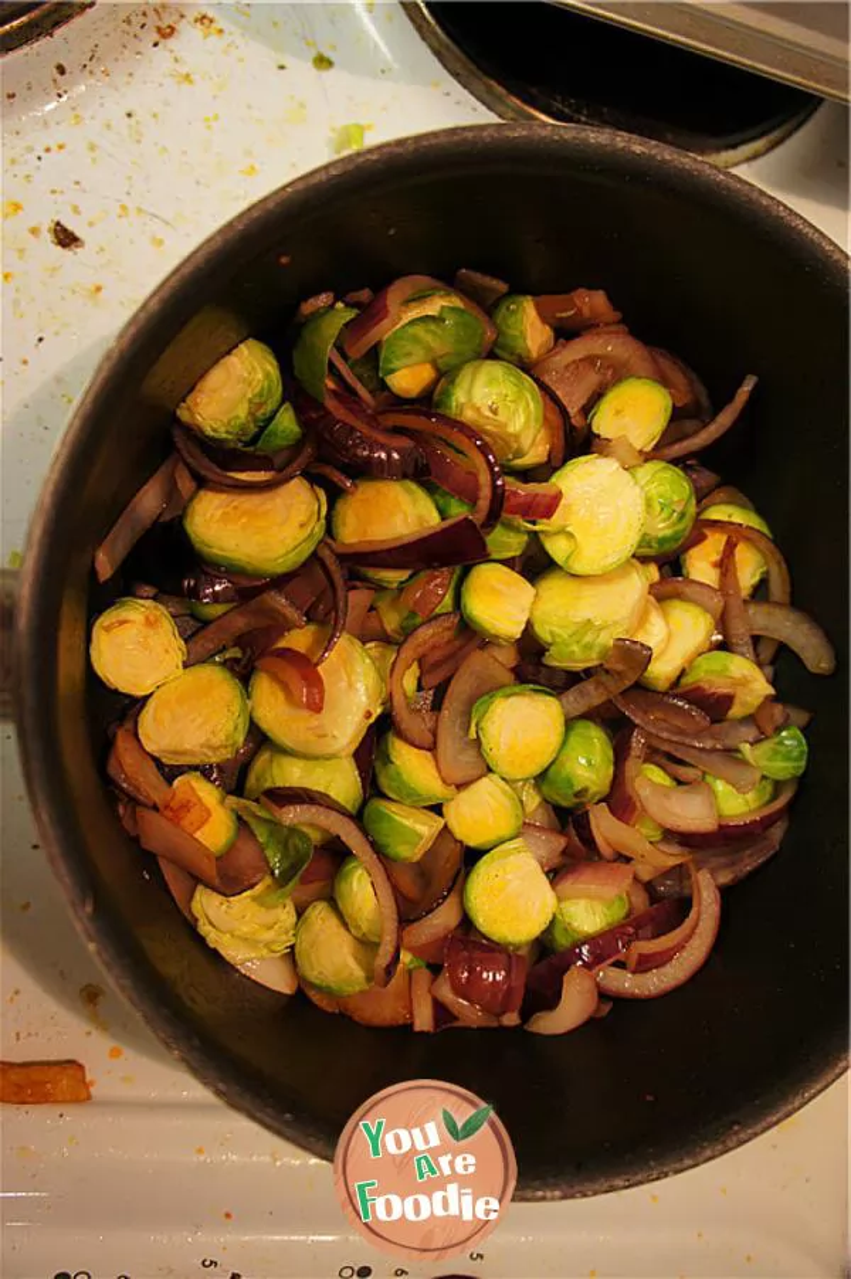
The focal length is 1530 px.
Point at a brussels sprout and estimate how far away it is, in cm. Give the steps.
Pixel: (257, 526)
Endpoints: (186, 531), (324, 522)
Apparent span = sqrt((324 - 186)^2 + (531 - 522)^2) = 138 px
Physical span: about 3.7 cm
Depth = focal length * physical span / apparent span = 1530 * 3.7 / 138 = 41.0 cm
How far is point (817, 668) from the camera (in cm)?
44.5
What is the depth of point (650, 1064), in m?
0.421
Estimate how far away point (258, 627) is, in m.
0.424
